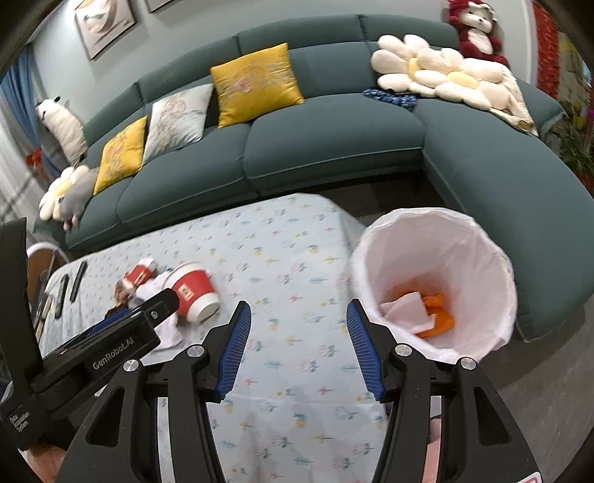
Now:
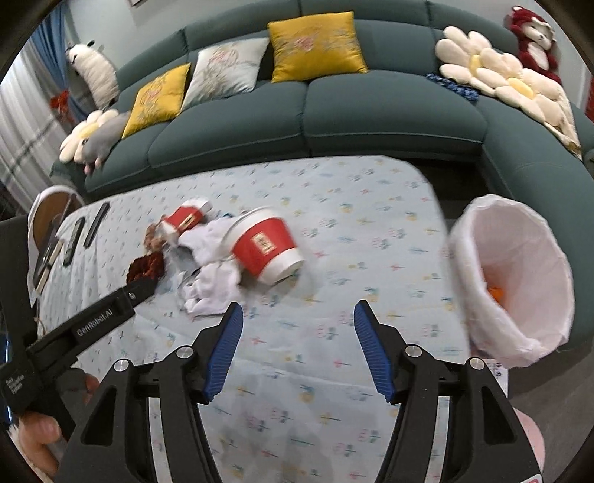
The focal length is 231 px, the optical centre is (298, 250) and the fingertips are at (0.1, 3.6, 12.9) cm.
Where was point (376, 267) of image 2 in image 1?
[278, 300]
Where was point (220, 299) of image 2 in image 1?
[166, 337]
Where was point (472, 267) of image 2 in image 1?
[361, 289]
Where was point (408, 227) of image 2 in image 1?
[309, 260]
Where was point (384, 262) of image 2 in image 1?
[285, 295]
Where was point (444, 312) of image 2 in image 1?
[340, 334]
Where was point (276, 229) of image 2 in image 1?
[197, 279]
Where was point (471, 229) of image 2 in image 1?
[365, 252]
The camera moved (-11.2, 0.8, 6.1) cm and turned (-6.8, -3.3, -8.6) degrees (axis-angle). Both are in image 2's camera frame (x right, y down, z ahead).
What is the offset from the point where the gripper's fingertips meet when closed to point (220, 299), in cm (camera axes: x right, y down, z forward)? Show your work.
In image 1: (166, 337)
Lens distortion: too large to triangulate
Estimated depth ≈ 27.2 cm
Right of the camera ≈ -9.7 cm
Down from the camera ≈ 6.2 cm
From the fingertips = (right, down, depth) − fingertips = (-9.7, 6.2, 27.2) − (0.1, 3.6, 12.9) = (-9.8, 2.6, 14.3) cm
Would closing now pinch that exact spot? no
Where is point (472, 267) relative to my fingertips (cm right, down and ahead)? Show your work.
In image 1: (361, 289)
Lens distortion: too large to triangulate
Estimated depth ≈ 20.7 cm
Right of the camera ≈ 19.7 cm
Down from the camera ≈ 2.0 cm
From the fingertips = (right, down, depth) − fingertips = (19.7, 2.0, 20.7) − (0.1, 3.6, 12.9) = (19.6, -1.6, 7.8) cm
Would closing now pinch that exact spot? no
